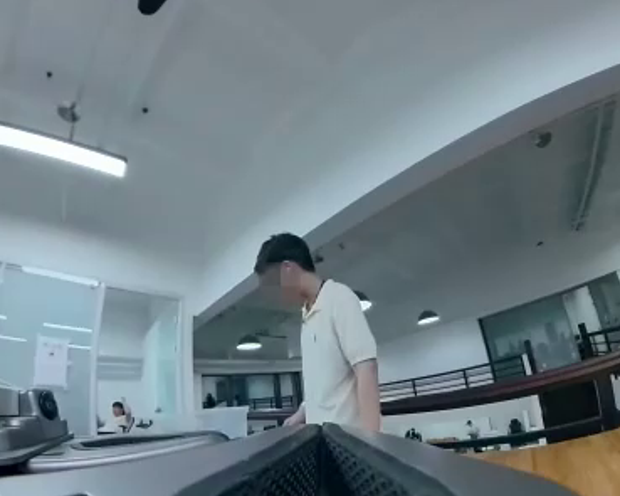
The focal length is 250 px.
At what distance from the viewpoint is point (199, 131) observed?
273.5 cm

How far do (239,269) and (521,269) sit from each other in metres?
6.009

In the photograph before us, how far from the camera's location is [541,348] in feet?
14.121

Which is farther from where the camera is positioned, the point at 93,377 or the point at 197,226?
the point at 197,226

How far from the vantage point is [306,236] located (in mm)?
1946

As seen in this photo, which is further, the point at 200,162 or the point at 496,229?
the point at 496,229

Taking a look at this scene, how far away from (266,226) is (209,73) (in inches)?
64.39

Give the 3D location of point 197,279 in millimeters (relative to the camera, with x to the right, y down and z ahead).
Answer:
(-1535, 401, 3291)

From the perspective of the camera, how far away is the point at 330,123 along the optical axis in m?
2.207

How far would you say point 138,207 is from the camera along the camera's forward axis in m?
3.254

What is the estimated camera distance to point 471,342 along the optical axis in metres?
5.462

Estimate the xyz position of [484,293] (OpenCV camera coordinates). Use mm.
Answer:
(4229, 966, 5324)

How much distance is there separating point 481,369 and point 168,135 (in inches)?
302.14

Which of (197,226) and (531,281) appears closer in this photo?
(197,226)

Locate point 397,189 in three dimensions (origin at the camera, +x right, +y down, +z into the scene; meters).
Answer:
(0.551, -0.385, 1.582)

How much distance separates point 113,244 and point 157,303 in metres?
0.992

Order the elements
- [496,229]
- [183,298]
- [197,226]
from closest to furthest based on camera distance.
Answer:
[183,298] < [197,226] < [496,229]

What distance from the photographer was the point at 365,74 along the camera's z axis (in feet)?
6.870

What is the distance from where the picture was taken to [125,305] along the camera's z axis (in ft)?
8.879

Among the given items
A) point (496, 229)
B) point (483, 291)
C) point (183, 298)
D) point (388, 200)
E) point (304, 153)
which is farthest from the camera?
point (483, 291)

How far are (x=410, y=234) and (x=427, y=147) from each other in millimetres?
3291

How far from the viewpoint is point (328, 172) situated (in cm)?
199.2

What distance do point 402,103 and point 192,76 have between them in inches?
77.96
